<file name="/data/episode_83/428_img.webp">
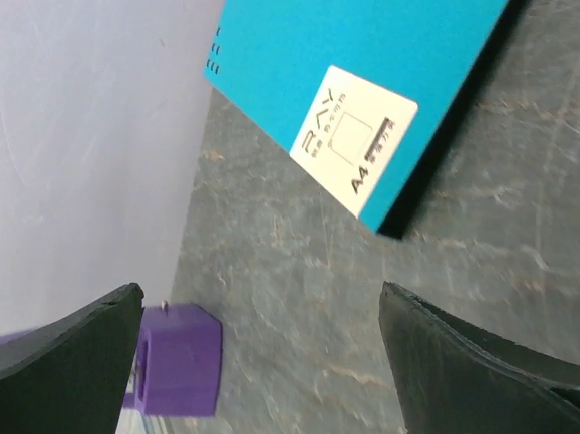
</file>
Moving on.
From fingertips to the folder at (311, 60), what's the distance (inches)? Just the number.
7.0
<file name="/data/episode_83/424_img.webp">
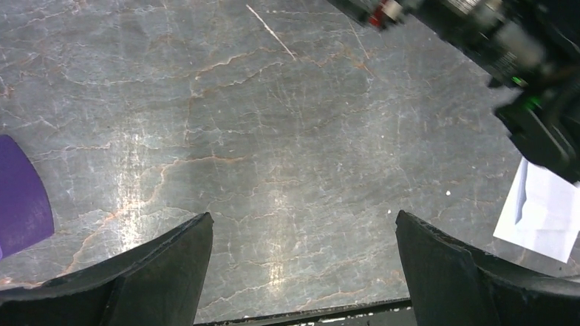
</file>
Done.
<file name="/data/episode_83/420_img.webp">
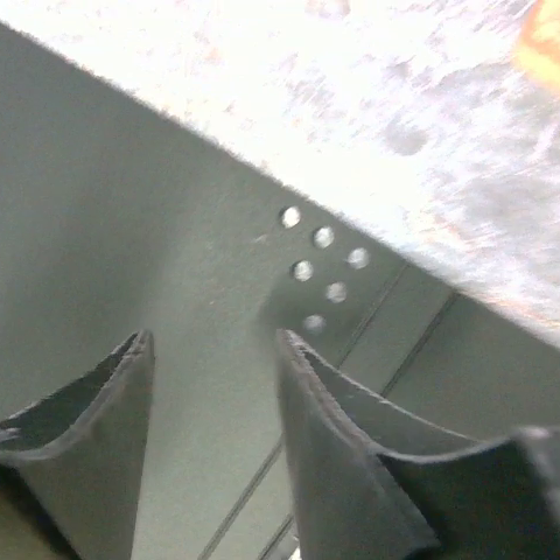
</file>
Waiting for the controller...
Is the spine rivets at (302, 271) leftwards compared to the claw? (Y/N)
N
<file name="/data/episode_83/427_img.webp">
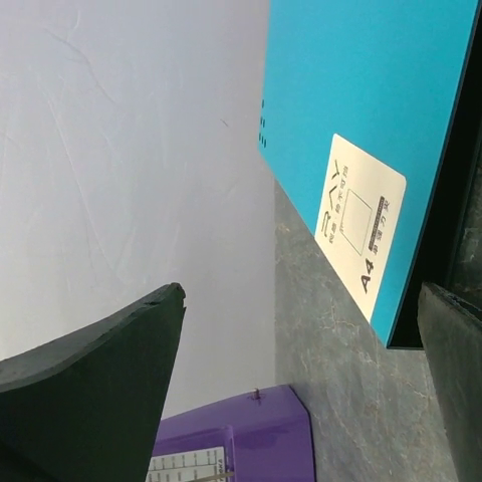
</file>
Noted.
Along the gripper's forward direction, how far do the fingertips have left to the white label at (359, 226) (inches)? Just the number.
1.5
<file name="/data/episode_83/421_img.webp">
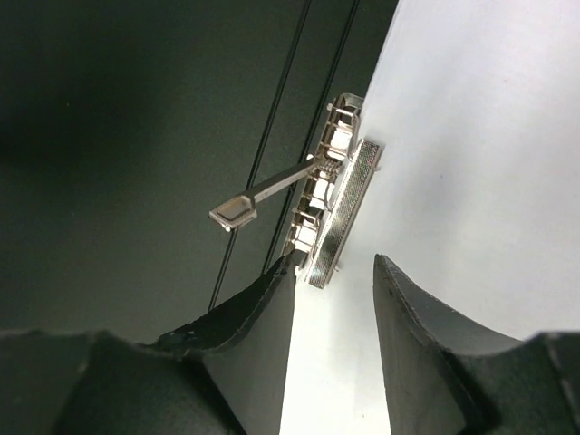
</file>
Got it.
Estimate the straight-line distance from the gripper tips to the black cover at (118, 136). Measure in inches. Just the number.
5.2
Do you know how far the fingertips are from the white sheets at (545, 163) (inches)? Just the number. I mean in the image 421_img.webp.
3.9
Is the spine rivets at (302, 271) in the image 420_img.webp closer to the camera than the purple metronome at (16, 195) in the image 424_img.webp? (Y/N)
Y
